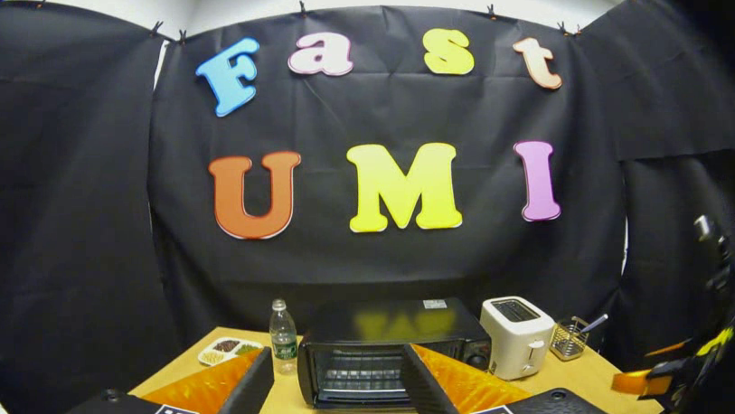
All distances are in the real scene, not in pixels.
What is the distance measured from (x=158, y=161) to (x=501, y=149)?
3.719 feet

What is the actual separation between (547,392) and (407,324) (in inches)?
16.80

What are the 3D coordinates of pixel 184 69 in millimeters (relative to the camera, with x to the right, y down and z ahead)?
(-687, -632, 837)

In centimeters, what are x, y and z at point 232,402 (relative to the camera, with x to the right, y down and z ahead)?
(-4.8, 8.1, 7.3)

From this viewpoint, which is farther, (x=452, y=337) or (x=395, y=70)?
(x=395, y=70)

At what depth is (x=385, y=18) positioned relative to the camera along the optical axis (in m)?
0.87

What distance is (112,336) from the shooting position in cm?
52.7

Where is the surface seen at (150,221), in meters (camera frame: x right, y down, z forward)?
(-0.718, 0.043, 0.763)

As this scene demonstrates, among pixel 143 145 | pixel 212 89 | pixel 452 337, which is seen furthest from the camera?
pixel 212 89

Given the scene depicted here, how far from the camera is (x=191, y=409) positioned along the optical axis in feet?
0.20

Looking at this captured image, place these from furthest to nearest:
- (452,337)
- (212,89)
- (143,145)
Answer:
(212,89) > (143,145) > (452,337)

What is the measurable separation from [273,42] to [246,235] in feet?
2.62

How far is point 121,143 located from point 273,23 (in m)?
0.74

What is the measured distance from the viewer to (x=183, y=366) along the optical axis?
488 mm

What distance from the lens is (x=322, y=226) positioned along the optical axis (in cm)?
82.0

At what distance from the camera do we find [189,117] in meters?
0.83

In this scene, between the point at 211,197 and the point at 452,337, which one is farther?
the point at 211,197

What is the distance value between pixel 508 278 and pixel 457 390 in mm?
842

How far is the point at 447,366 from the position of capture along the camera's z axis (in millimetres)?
110

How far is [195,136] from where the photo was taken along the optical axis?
2.716 ft

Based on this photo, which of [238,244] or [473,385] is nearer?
[473,385]

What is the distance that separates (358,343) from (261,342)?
16.65 inches

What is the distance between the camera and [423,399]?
0.10 m
